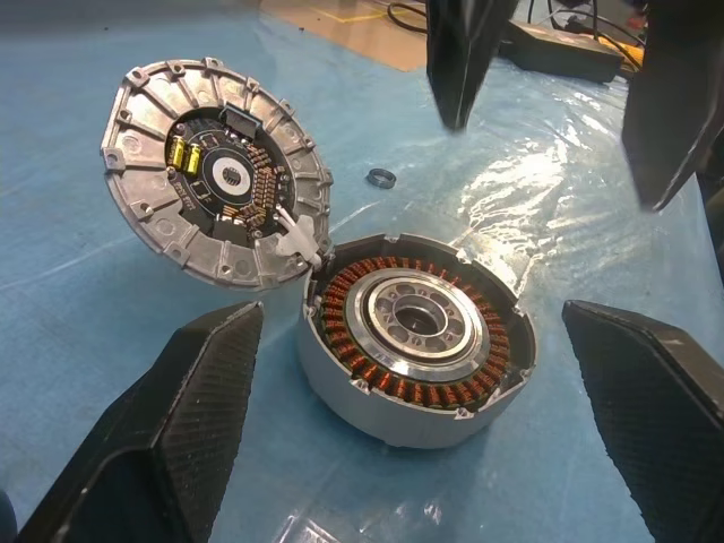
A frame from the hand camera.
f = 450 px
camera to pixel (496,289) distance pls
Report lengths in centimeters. 19.7
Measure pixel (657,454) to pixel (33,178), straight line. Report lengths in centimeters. 29.6
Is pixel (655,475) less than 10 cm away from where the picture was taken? Yes
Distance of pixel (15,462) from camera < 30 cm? Yes
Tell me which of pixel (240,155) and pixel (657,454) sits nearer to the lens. pixel (657,454)
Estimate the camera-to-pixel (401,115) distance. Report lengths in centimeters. 42.0
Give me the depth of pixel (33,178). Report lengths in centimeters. 24.0
